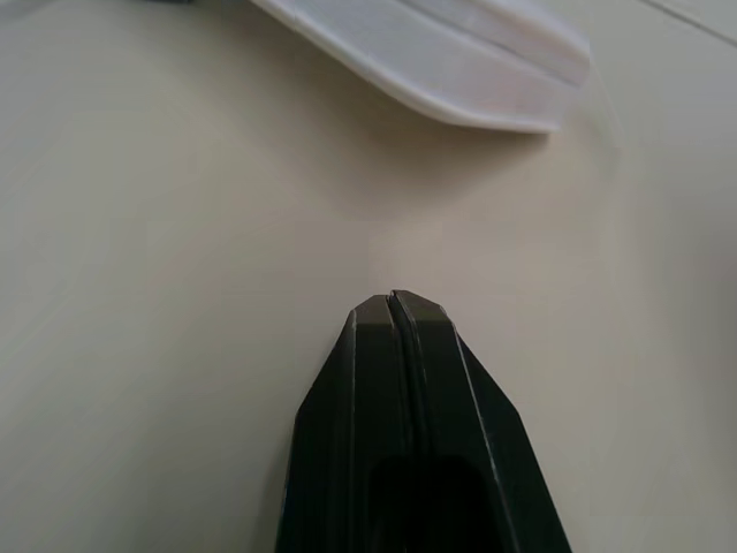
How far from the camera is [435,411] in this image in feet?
0.192

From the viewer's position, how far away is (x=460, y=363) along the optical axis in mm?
65

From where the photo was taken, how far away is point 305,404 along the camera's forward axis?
0.064 meters

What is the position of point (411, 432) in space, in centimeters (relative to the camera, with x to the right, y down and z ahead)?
(0.6, 2.0, 5.8)

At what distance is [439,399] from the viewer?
2.36 inches

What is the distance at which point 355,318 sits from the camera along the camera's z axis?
0.249 ft

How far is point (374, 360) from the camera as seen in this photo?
0.066m

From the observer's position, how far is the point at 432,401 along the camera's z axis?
6.0 centimetres

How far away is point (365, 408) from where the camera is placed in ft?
0.196

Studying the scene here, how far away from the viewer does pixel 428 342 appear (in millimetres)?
67
